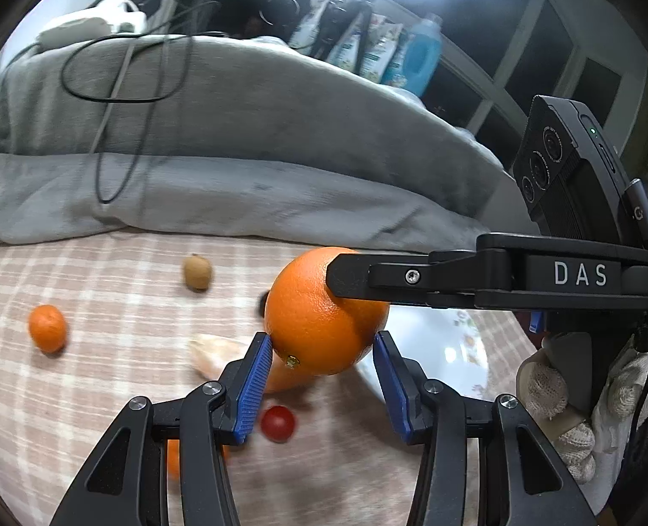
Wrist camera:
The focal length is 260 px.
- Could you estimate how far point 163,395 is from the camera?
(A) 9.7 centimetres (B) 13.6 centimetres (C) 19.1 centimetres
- B
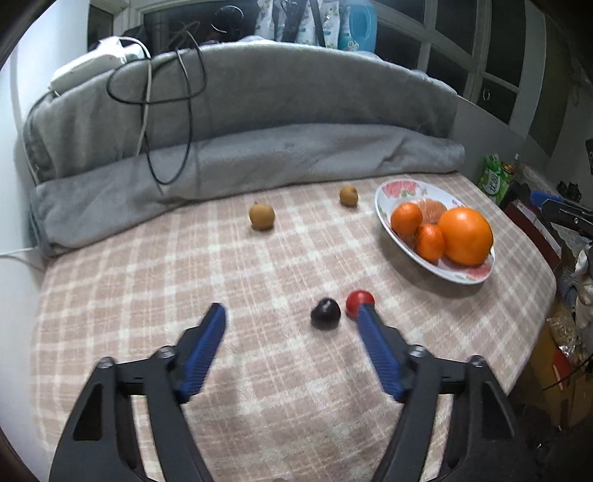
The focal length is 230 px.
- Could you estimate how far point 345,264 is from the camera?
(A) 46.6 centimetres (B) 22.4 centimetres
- B
